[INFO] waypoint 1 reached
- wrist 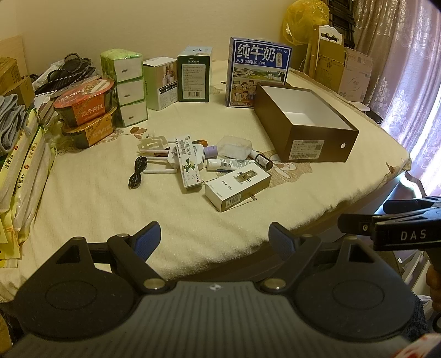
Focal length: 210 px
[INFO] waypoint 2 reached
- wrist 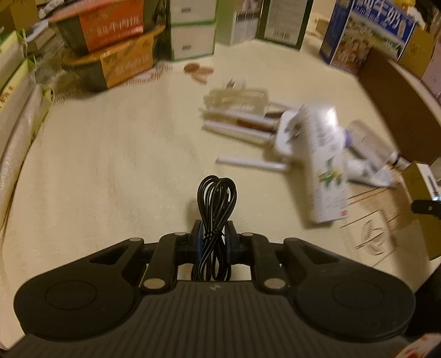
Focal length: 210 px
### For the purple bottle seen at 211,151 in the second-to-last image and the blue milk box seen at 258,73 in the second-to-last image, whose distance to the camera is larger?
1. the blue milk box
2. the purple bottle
1

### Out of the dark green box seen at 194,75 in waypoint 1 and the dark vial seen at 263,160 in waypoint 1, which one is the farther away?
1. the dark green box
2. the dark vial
1

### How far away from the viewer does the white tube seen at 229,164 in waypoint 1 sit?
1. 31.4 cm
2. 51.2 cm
2

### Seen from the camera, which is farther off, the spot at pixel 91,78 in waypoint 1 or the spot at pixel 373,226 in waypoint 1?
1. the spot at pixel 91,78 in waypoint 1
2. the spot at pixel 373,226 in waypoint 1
1

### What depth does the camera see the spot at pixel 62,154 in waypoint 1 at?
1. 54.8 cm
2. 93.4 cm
1

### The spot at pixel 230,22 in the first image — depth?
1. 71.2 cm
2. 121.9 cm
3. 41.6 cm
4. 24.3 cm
2

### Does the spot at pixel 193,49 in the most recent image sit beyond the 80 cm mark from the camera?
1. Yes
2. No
2

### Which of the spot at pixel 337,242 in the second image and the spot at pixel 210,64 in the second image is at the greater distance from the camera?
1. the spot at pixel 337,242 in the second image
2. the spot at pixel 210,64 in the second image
2

